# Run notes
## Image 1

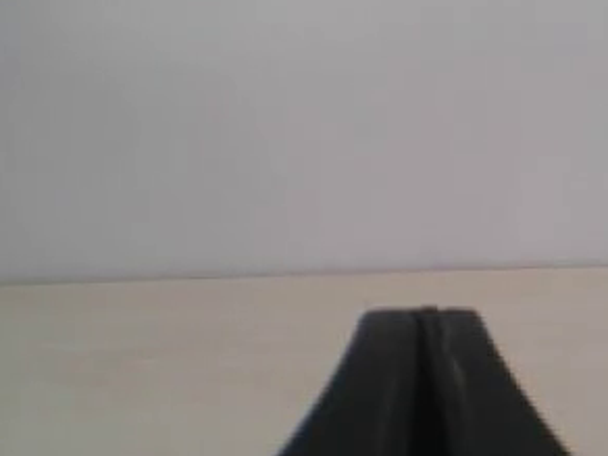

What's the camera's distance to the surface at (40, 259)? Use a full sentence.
Along the camera's viewing axis, the surface at (40, 259) is 75.2 centimeters out.

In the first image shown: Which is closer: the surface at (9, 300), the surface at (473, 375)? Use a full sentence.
Looking at the surface at (9, 300) and the surface at (473, 375), the camera sits closer to the surface at (473, 375).

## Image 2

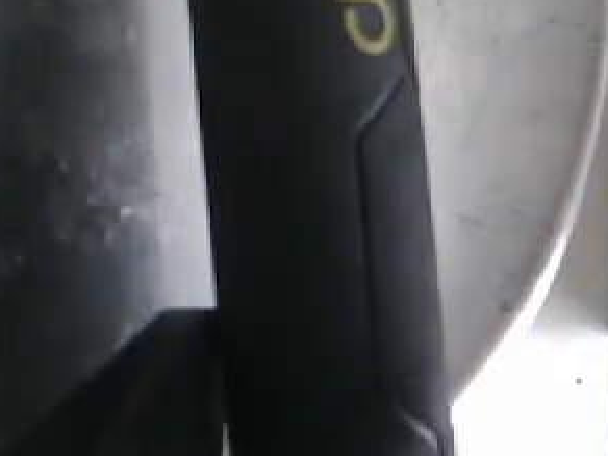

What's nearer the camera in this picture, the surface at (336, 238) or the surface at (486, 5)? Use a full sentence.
Measured from the camera, the closer of the surface at (336, 238) and the surface at (486, 5) is the surface at (336, 238).

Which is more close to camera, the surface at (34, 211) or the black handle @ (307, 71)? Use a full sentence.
Comparing how far the surface at (34, 211) and the black handle @ (307, 71) are from the camera, the nearer is the black handle @ (307, 71).

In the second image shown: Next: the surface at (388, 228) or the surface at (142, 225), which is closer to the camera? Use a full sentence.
The surface at (388, 228) and the surface at (142, 225) differ in depth, and the closer of them is the surface at (388, 228).

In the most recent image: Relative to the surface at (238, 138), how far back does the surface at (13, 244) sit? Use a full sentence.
Measured from the camera, the surface at (13, 244) sits behind the surface at (238, 138) by 2.8 centimeters.

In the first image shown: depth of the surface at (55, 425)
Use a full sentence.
In camera coordinates, the surface at (55, 425) has a depth of 59.1 centimeters.

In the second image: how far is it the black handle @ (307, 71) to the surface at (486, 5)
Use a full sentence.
The black handle @ (307, 71) and the surface at (486, 5) sit about 9.8 centimeters from each other.

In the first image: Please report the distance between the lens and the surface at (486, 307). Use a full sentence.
The surface at (486, 307) lies at roughly 66.8 centimeters from the camera.

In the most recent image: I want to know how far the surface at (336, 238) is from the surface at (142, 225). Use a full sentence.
From the surface at (336, 238) to the surface at (142, 225) it is 5.0 centimeters.

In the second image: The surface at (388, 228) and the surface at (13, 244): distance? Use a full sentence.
The 3D distance between the surface at (388, 228) and the surface at (13, 244) comes to 5.3 centimeters.

